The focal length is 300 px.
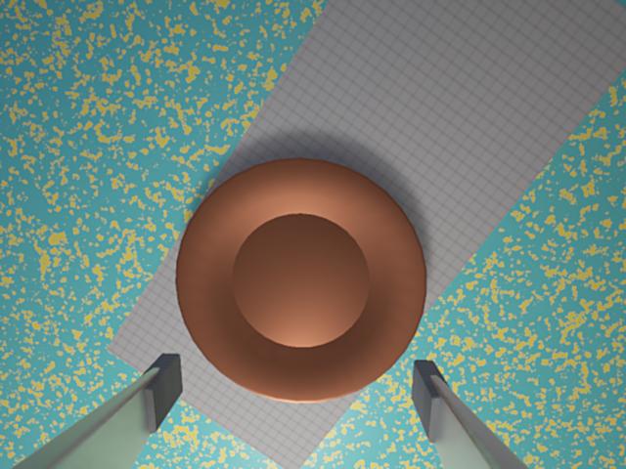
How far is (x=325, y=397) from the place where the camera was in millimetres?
314

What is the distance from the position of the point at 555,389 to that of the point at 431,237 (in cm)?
21.5

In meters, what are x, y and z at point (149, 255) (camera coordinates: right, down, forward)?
(-0.179, 0.023, 0.327)

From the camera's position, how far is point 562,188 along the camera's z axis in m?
0.30

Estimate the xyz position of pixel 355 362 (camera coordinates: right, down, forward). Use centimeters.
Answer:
(4.5, 13.5, 31.5)

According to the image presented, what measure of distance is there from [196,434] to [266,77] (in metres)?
0.41

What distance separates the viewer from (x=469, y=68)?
28.5 centimetres

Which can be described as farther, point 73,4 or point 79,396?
point 79,396

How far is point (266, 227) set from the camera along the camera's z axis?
0.31 meters

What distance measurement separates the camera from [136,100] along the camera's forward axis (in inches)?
12.05

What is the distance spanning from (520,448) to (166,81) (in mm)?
548

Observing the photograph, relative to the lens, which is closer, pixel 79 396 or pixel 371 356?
pixel 371 356

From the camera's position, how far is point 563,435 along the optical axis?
1.079 ft

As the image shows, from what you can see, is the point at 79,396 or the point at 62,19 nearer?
the point at 62,19

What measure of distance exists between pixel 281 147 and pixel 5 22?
306 millimetres

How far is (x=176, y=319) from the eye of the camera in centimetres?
33.4

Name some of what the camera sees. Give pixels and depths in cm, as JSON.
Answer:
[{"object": "plate", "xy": [300, 279], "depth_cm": 31.6}]

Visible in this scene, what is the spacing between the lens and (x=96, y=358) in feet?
1.14
